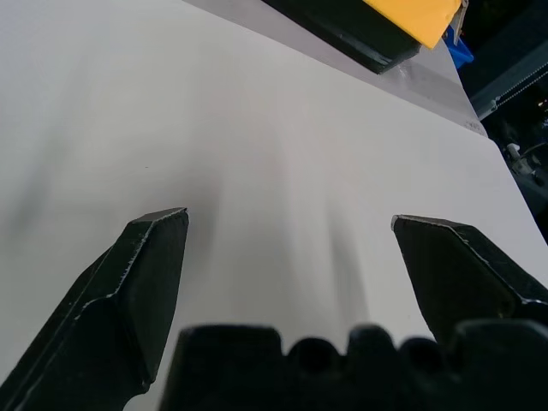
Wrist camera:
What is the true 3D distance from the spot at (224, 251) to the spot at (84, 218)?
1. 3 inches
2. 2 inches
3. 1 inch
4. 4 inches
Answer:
2
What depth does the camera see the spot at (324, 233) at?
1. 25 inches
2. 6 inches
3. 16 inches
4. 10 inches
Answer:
2
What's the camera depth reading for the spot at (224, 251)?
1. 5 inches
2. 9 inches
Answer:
1
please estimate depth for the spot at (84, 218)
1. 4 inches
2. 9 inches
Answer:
1
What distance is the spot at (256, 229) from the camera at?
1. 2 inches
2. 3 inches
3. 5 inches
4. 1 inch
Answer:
3
